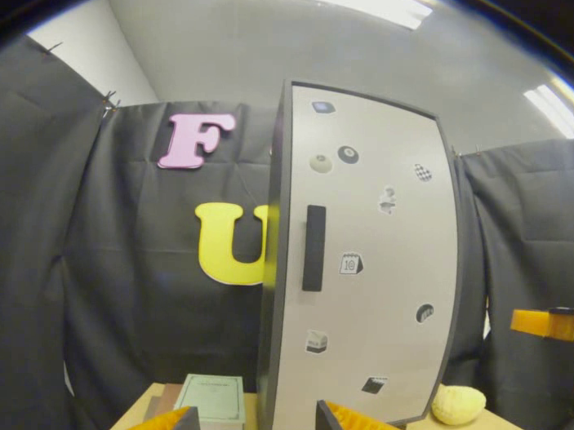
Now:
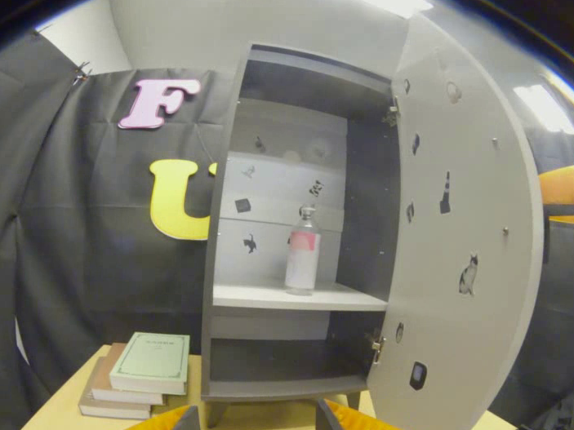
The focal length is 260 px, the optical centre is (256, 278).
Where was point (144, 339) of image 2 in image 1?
[199, 380]
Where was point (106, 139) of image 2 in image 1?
[147, 179]
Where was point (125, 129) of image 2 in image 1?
[165, 169]
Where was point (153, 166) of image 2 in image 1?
[198, 209]
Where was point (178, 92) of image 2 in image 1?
[214, 129]
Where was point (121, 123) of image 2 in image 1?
[160, 162]
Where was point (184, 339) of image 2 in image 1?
[238, 380]
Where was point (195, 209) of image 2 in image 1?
[243, 254]
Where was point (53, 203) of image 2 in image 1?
[98, 245]
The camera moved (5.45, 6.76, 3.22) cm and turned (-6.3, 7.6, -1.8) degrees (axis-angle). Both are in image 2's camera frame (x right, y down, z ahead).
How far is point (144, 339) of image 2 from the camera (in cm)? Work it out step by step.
In image 1: (199, 380)
Lens distortion: too large to triangulate
Depth by eye ≈ 71.7 cm
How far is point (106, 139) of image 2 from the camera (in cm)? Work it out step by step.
In image 1: (147, 179)
Lens distortion: too large to triangulate
Depth by eye ≈ 77.6 cm
